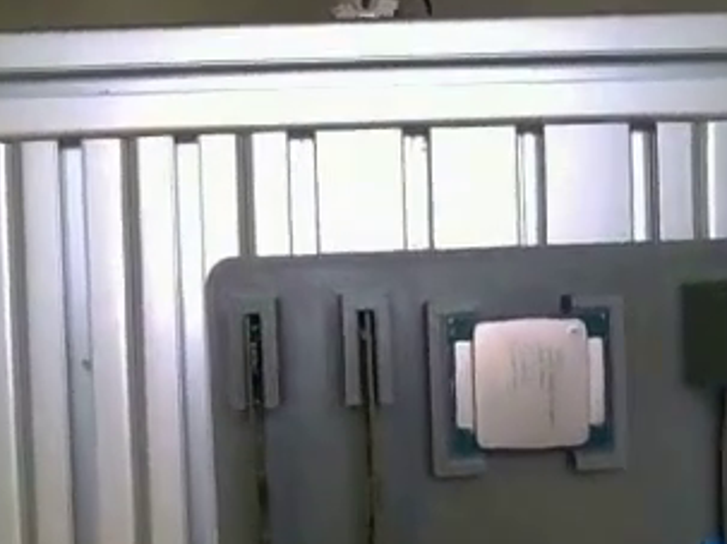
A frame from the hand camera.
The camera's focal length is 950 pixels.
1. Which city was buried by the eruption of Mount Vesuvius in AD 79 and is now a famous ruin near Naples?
The city was Pompeii.
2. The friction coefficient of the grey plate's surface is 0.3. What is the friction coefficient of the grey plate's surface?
The friction coefficient of the grey plate's surface is 0.3.
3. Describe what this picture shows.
A grey plate with holders for a computer processor and two thin upright parts lies on a grooved metal surface, with a dark block at the right edge.
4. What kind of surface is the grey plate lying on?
A ridged, silvery metal surface
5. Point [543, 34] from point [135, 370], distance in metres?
0.184 m
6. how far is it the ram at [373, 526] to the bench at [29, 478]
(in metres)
0.121 m
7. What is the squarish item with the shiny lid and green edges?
A computer processor (CPU)
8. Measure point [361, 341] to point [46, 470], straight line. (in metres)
0.121 m
